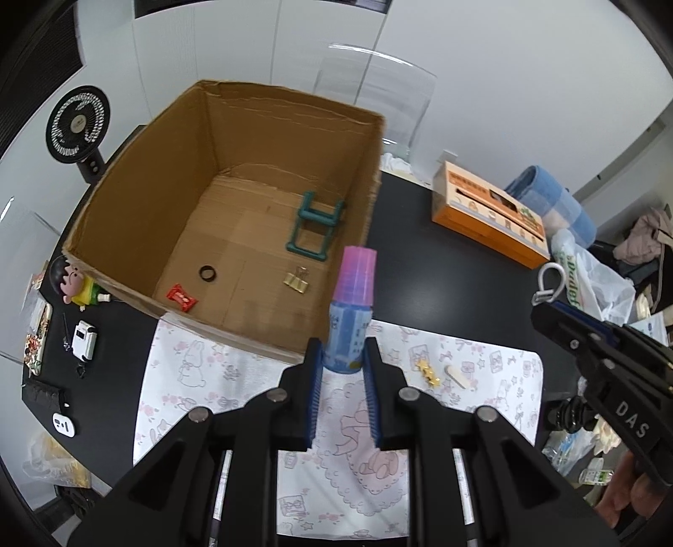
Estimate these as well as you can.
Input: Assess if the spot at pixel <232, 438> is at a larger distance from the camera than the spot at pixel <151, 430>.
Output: No.
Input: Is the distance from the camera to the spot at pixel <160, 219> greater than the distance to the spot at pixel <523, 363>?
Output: No.
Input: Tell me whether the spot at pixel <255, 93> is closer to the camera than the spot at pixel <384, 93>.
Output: Yes.
